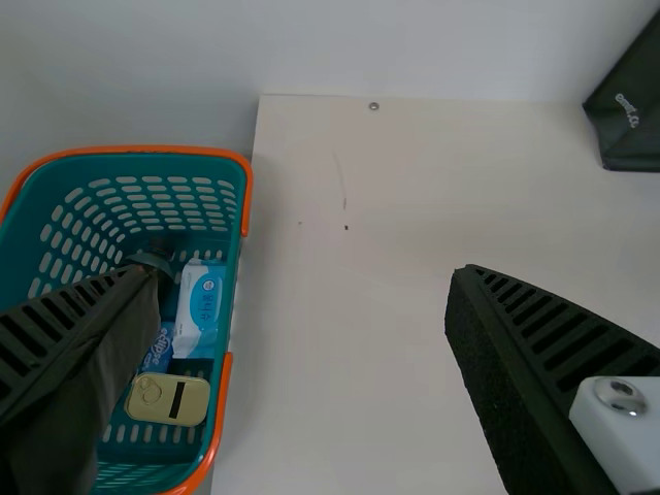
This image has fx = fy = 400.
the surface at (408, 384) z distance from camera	422 mm
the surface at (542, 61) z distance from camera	545 mm
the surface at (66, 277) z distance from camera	505 mm
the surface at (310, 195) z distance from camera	523 mm
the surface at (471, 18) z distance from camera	494 mm
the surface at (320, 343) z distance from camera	439 mm
